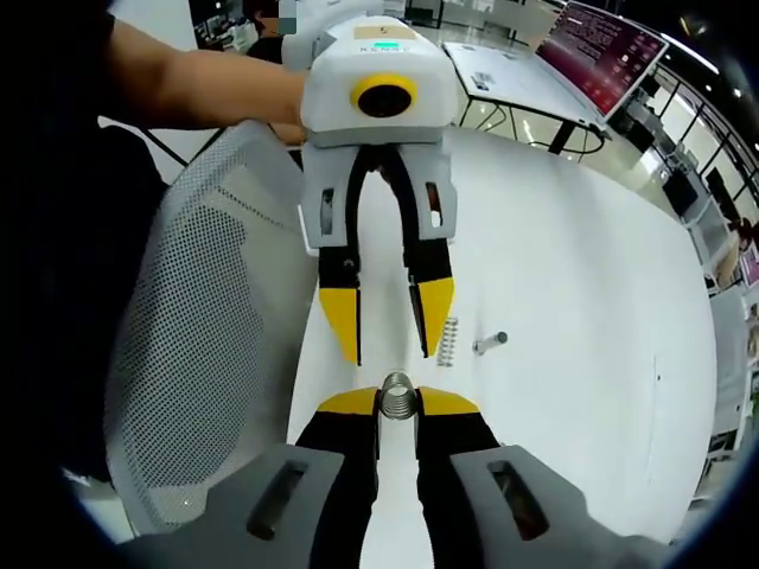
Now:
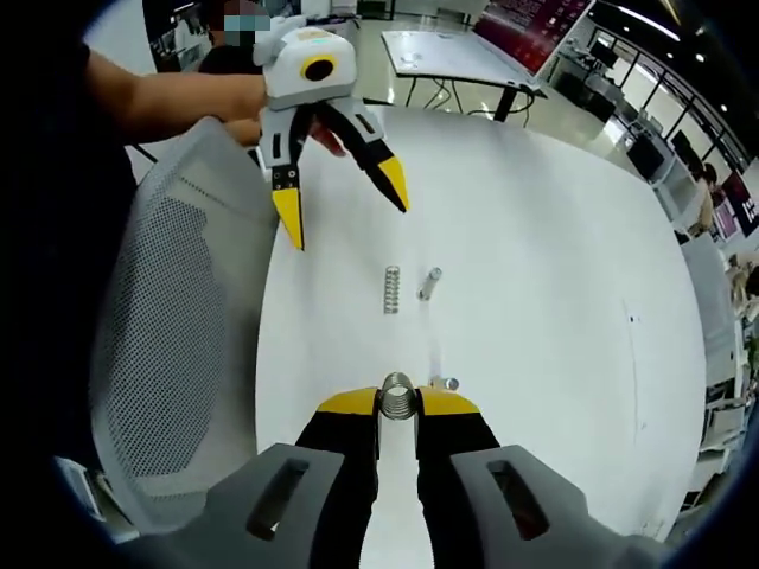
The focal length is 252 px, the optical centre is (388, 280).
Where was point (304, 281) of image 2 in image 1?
hidden
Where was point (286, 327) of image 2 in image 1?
[328, 365]
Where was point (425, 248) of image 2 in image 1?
[483, 294]
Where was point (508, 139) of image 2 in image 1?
[566, 177]
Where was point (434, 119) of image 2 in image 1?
[496, 147]
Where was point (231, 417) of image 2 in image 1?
[256, 446]
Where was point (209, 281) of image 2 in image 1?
[244, 304]
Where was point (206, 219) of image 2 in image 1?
[246, 234]
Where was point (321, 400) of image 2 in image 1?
hidden
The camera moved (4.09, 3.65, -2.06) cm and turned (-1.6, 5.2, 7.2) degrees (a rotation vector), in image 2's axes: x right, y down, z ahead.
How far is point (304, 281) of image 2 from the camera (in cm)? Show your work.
In image 1: hidden, so can't triangulate
Depth by eye ≈ 28.2 cm
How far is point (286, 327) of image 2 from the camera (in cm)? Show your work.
In image 1: (328, 365)
Lens distortion: too large to triangulate
Depth by eye ≈ 25.8 cm
